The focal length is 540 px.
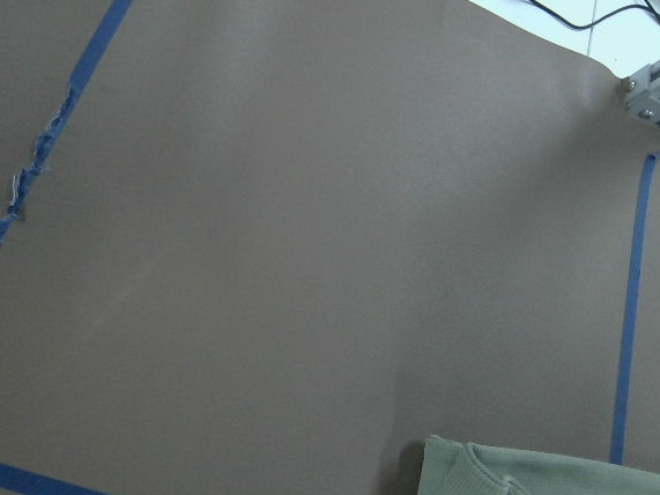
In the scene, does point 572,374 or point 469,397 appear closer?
point 469,397

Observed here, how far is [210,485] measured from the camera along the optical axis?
0.893 ft

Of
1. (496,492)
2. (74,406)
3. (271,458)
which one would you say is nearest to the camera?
(74,406)

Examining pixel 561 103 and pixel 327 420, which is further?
pixel 561 103

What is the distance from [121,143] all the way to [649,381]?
1.242ft

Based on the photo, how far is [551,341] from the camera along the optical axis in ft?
1.172

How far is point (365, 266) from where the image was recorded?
0.331m

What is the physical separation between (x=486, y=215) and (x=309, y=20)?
0.587ft

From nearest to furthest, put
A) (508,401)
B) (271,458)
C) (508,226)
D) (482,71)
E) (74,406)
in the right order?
1. (74,406)
2. (271,458)
3. (508,401)
4. (508,226)
5. (482,71)

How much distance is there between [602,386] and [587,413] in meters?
0.023

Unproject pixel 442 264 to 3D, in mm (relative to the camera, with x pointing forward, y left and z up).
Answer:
(348, -72, -11)

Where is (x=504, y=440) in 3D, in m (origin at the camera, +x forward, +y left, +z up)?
(0.328, -0.106, -0.117)

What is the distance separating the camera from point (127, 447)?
0.870ft

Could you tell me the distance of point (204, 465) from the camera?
27.4cm

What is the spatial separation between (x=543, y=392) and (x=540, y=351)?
0.026 meters

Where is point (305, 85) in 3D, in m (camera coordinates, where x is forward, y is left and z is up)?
(0.351, 0.016, 0.106)

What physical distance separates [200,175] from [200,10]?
0.112 meters

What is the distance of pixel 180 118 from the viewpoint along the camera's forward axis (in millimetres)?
319

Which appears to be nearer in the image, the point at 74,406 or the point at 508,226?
the point at 74,406

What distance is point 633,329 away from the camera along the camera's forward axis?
0.382 metres

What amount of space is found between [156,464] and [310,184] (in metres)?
0.178

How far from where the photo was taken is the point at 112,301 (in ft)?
0.922

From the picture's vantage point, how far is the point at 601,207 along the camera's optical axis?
40.2 cm
